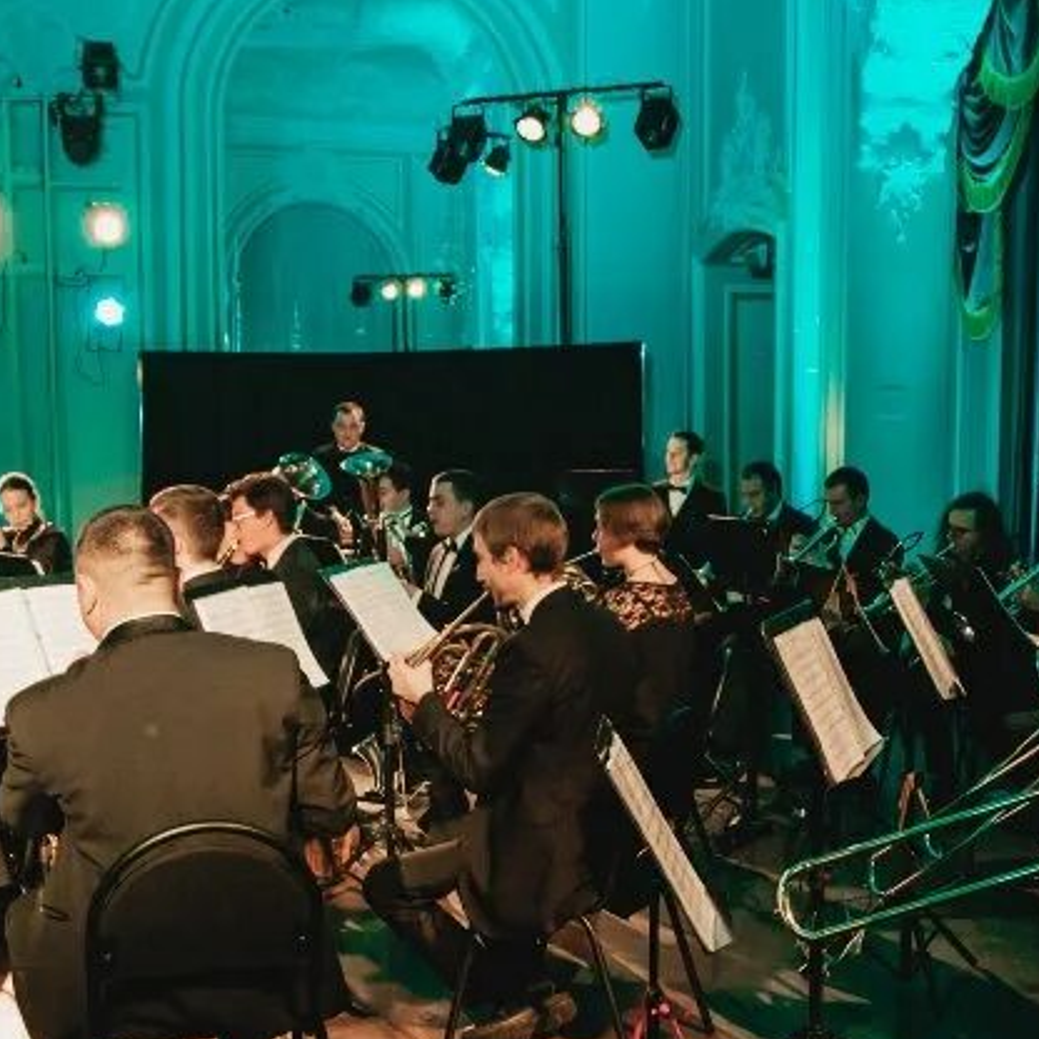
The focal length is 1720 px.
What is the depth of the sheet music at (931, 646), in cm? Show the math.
Edges: (894, 578), (955, 700)
True size ≈ 35.4 cm
Size in pixels = √((955 - 894)² + (700 - 578)²) = 136 px
Distance = focal length · true size / size in pixels = 1720 · 35.4 / 136 = 447.7 cm
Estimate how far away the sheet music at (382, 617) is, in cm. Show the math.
Edges: (354, 565), (413, 655)
True size ≈ 30.6 cm
Size in pixels = √((413 - 354)² + (655 - 565)²) = 108 px
Distance = focal length · true size / size in pixels = 1720 · 30.6 / 108 = 487.3 cm
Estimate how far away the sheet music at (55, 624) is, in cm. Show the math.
Edges: (39, 585), (64, 671)
True size ≈ 21.5 cm
Size in pixels = √((64 - 39)² + (671 - 585)²) = 90 px
Distance = focal length · true size / size in pixels = 1720 · 21.5 / 90 = 410.9 cm
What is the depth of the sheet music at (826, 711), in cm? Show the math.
Edges: (787, 628), (861, 776)
True size ≈ 35.4 cm
Size in pixels = √((861 - 787)² + (776 - 628)²) = 165 px
Distance = focal length · true size / size in pixels = 1720 · 35.4 / 165 = 369.0 cm
